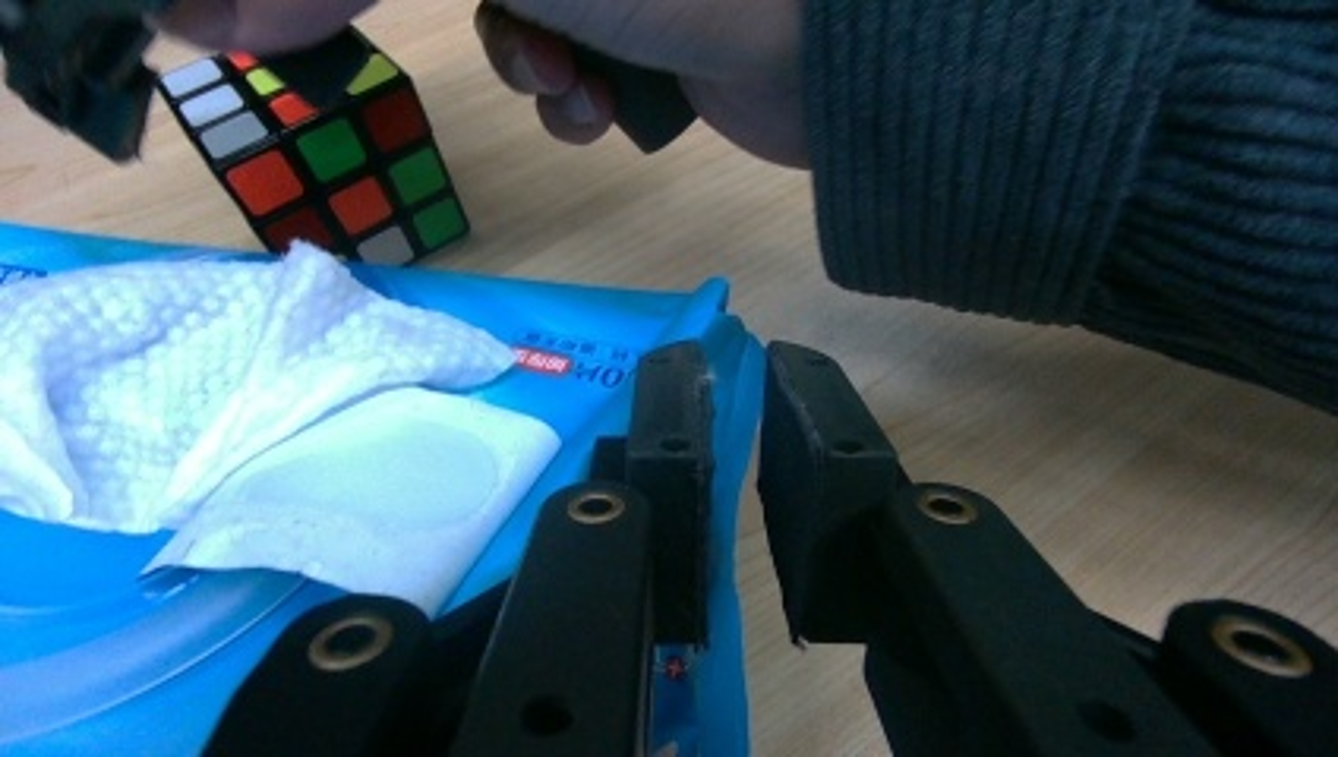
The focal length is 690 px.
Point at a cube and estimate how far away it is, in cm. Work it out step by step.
Position in the image: (317, 149)
Endpoints: (230, 190), (420, 113)
Apparent size = sqrt((420 - 230)^2 + (190 - 113)^2) = 205 px
True size: about 5.2 cm
Distance = focal length * true size / apparent size = 690 * 5.2 / 205 = 17.5 cm
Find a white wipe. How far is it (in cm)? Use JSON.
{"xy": [190, 364], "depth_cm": 14.4}
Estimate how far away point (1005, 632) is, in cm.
5.4
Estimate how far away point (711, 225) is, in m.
0.223
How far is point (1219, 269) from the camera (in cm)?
10.0
